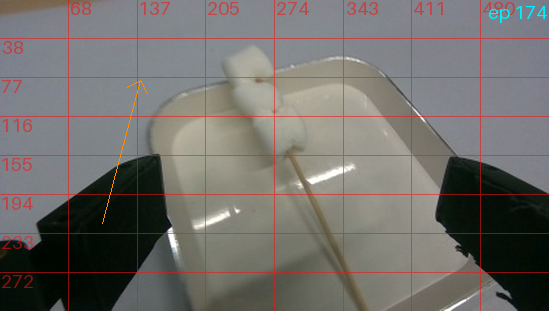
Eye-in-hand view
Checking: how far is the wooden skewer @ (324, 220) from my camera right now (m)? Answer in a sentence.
The wooden skewer @ (324, 220) is at a depth of 0.141 metres.

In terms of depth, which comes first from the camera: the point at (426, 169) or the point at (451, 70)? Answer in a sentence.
In the depth comparison of the point at (426, 169) and the point at (451, 70), the closer one is the point at (426, 169).

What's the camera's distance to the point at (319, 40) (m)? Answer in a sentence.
Looking through the camera, the point at (319, 40) is about 0.224 metres away.

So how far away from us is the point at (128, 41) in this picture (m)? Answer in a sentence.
From the lens, the point at (128, 41) is about 0.208 metres away.

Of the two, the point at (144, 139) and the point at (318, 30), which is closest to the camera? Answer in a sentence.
Of the point at (144, 139) and the point at (318, 30), the shallower in depth is the point at (144, 139).

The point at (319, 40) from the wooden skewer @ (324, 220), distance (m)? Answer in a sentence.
The point at (319, 40) and the wooden skewer @ (324, 220) sit about 0.150 metres from each other.

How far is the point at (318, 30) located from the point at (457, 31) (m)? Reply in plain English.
Straight-line distance, the point at (318, 30) to the point at (457, 31): 0.128 metres.

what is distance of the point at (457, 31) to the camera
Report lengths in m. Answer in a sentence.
By my estimate, the point at (457, 31) is 0.247 metres from the camera.

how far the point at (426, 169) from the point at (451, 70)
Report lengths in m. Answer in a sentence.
Going straight from the point at (426, 169) to the point at (451, 70) covers 0.105 metres.

